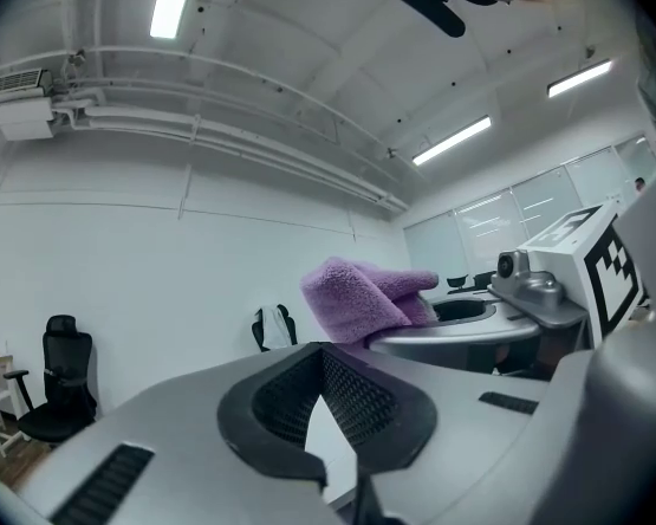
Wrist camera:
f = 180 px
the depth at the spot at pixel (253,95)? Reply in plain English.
It's 1.71 m away.
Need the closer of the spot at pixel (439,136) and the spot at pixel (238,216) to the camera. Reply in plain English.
The nearer one is the spot at pixel (238,216).
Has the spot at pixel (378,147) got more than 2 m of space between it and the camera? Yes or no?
Yes
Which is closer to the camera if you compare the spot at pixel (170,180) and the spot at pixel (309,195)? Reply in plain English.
The spot at pixel (170,180).
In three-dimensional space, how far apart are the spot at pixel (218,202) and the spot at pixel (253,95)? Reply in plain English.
Roughly 1.60 m.
